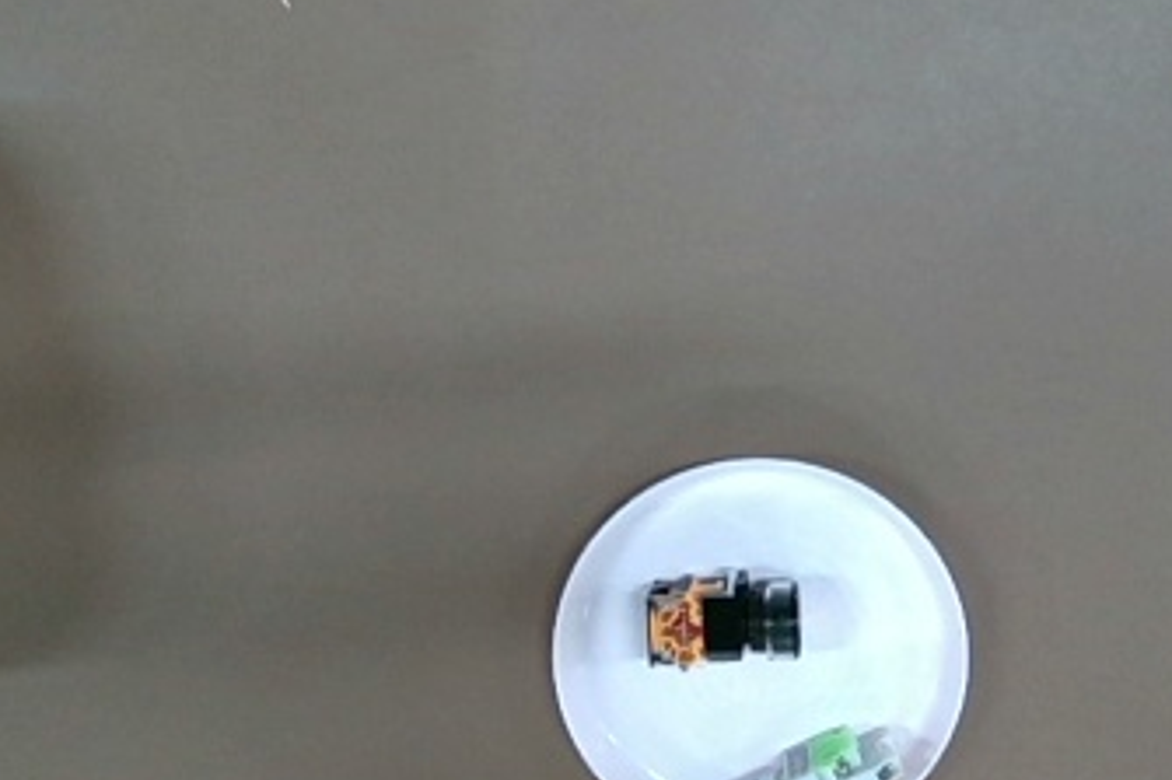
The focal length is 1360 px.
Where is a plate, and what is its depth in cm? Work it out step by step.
Position in the image: (662, 732)
Endpoints: (554, 657), (967, 657)
Size in pixels = 967 - 554 = 413 px
Real size ≈ 18.5 cm
Depth = focal length × real size / size in pixels = 1360 × 18.5 / 413 = 60.9 cm
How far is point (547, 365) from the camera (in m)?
0.600
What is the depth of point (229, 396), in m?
0.608
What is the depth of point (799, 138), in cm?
57.8
